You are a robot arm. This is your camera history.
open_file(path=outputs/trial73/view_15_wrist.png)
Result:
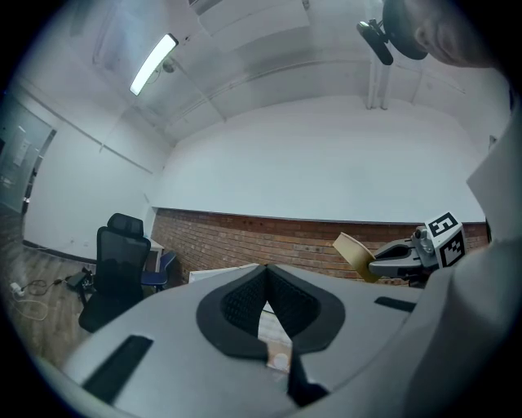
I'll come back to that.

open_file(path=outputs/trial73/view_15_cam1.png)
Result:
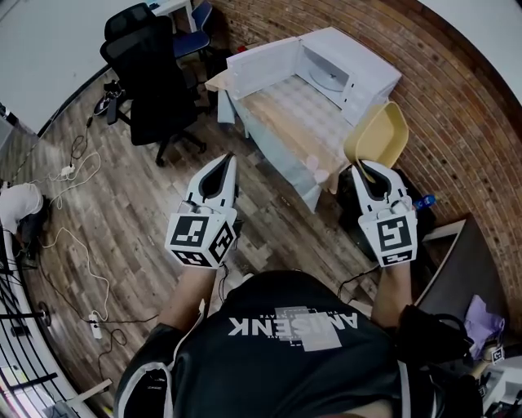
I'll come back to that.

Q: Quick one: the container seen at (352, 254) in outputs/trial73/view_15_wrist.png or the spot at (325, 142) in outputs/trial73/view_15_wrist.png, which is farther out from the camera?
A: The spot at (325, 142) in outputs/trial73/view_15_wrist.png.
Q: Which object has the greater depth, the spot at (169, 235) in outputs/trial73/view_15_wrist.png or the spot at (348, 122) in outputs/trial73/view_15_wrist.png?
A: The spot at (169, 235) in outputs/trial73/view_15_wrist.png.
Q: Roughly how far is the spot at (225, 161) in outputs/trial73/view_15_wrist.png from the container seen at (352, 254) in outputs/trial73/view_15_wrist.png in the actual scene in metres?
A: 1.61 m.
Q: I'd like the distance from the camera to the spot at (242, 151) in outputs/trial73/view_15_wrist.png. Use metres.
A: 1.44 m.
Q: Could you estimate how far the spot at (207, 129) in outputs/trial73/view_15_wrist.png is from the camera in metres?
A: 2.09 m.
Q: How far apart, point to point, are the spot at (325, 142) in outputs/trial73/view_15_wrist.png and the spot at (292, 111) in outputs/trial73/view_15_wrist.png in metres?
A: 0.75 m.
